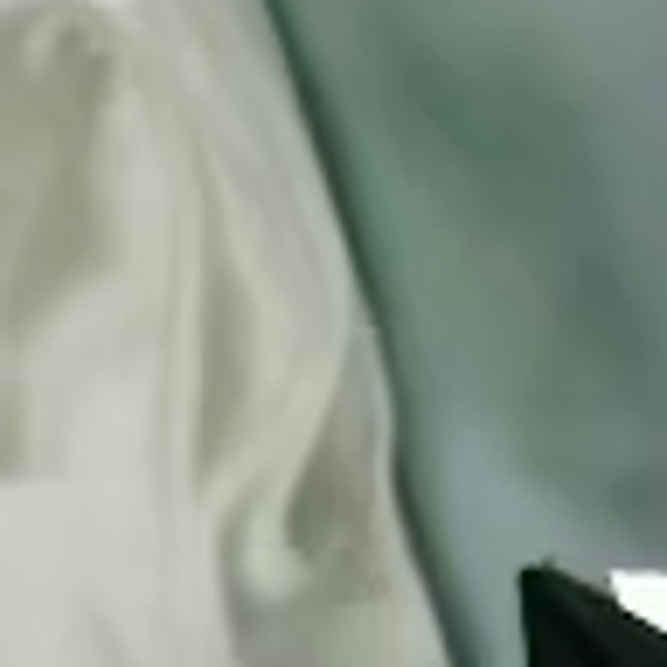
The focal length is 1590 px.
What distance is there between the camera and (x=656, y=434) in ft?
0.594

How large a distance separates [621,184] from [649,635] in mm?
48

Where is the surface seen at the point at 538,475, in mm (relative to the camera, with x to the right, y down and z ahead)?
(25, 17, 195)

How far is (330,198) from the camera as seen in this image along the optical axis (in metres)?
0.193

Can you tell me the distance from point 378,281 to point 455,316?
0.011 m

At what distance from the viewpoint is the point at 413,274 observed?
0.626ft

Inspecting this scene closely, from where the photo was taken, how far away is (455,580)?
0.214 m

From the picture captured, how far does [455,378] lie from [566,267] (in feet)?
0.082

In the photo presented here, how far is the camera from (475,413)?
7.72 inches

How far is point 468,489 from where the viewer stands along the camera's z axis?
0.669 feet

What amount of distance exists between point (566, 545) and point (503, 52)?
2.53 inches

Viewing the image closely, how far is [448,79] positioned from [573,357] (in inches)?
1.37

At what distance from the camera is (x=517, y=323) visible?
0.607 ft

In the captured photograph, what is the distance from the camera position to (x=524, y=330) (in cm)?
18.5

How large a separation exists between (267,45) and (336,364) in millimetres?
42

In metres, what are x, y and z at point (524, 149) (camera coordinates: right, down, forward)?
(0.020, -0.020, 0.172)

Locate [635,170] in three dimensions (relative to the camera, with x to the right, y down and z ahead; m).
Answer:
(0.031, -0.017, 0.165)

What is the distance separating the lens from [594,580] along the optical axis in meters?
0.199
